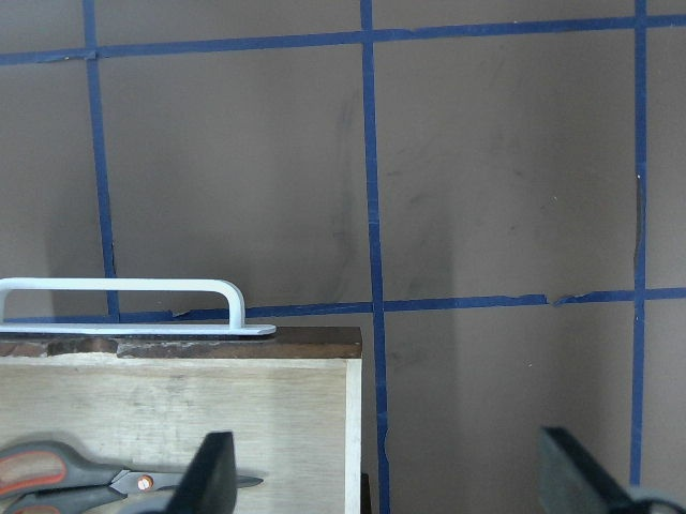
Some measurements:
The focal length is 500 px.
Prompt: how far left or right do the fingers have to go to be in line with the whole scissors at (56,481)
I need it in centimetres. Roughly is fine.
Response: 21 cm to the left

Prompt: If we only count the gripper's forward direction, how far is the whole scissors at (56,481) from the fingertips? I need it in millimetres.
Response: 175 mm

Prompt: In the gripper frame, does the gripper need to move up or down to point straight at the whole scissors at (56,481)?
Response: down

